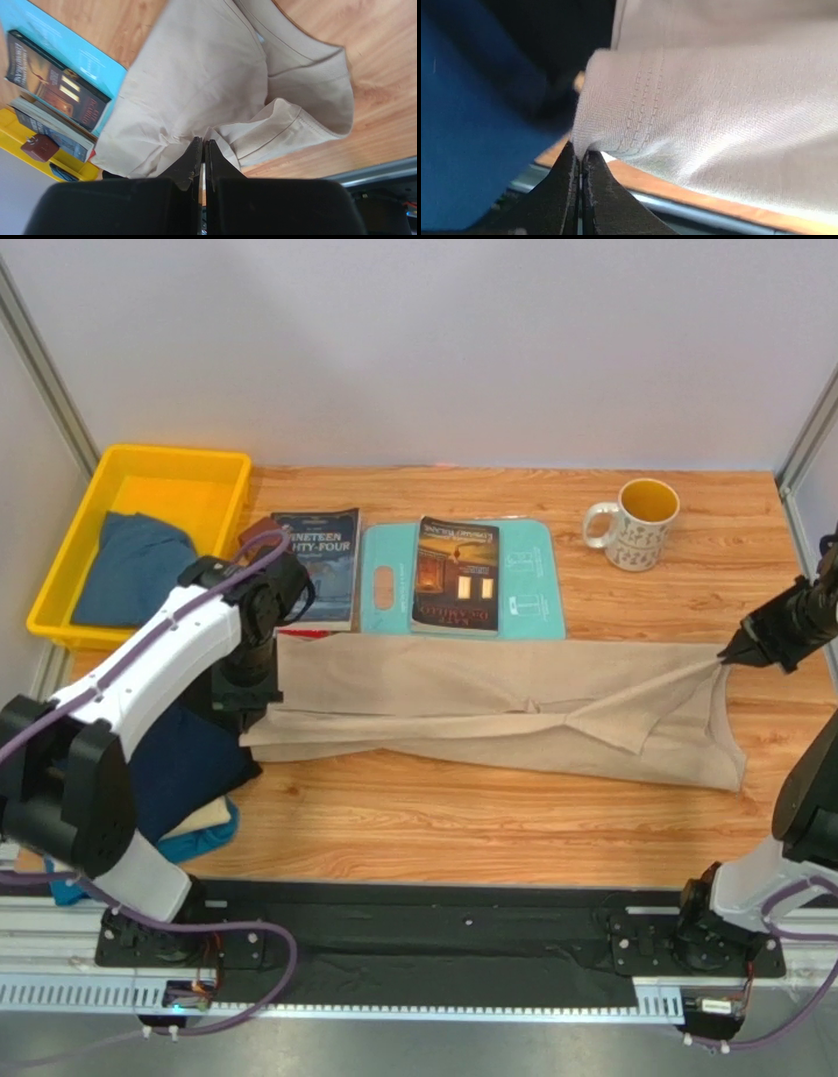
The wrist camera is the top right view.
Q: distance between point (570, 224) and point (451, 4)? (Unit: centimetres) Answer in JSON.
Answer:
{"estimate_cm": 11.2}
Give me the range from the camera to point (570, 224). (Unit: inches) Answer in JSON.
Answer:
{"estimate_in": 3.3}
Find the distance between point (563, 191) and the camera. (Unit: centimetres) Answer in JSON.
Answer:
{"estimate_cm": 9.9}
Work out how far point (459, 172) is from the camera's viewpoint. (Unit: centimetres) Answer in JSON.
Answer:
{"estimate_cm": 16.1}
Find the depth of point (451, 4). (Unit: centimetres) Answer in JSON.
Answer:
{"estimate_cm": 15.8}
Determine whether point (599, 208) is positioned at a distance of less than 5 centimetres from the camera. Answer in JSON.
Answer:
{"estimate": false}
